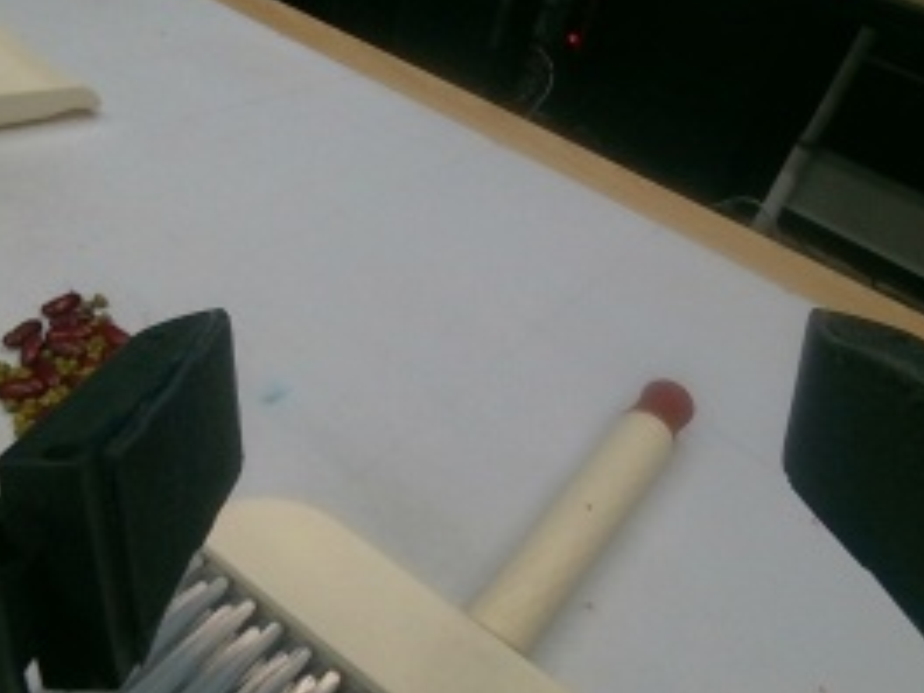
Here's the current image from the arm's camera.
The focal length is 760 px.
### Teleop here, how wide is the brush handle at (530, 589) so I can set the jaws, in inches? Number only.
0.8

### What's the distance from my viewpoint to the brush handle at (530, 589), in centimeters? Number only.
21.1

